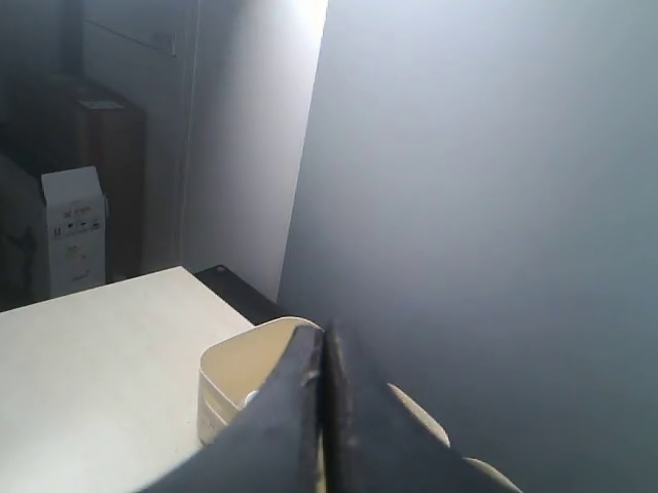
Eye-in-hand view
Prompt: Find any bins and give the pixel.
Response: (x=231, y=359)

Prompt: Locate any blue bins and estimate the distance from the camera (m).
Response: I don't see any blue bins in this image.

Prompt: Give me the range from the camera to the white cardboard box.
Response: About 2.0 m.

